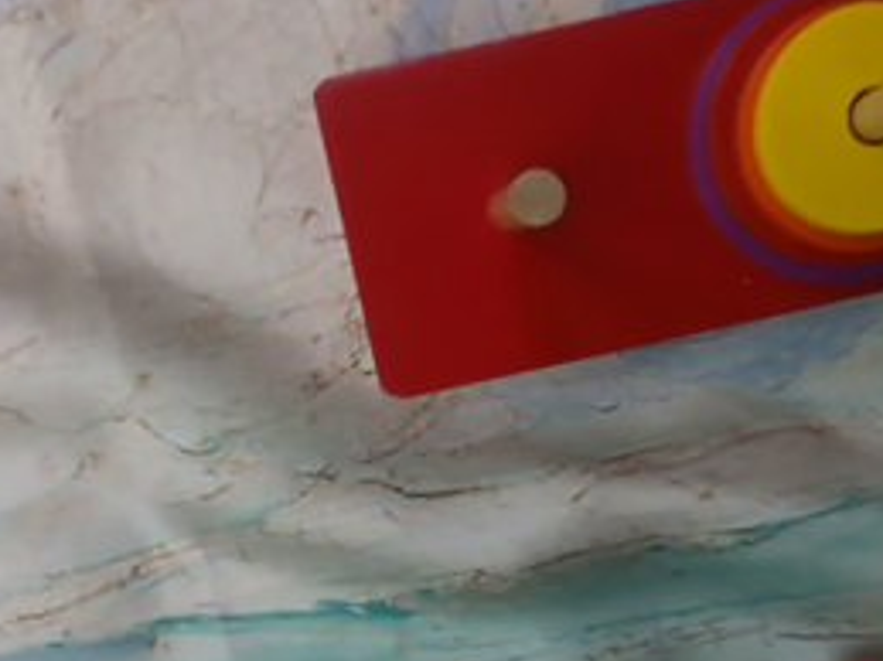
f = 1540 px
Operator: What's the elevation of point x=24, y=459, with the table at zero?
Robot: Its height is 0.0 inches.
